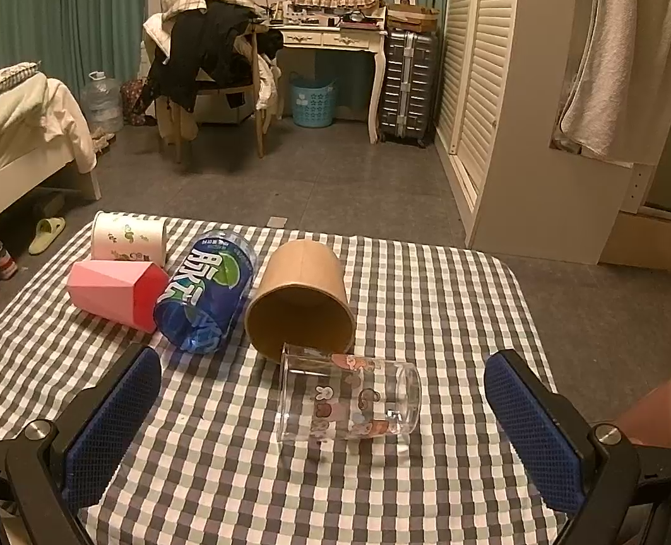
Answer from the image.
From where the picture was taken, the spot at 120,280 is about 0.31 metres away.
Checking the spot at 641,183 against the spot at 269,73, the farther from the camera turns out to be the spot at 269,73.
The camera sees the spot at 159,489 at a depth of 0.23 metres.
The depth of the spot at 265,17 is 1.66 metres.
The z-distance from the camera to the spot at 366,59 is 2.28 metres.
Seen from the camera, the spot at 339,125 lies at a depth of 2.57 metres.
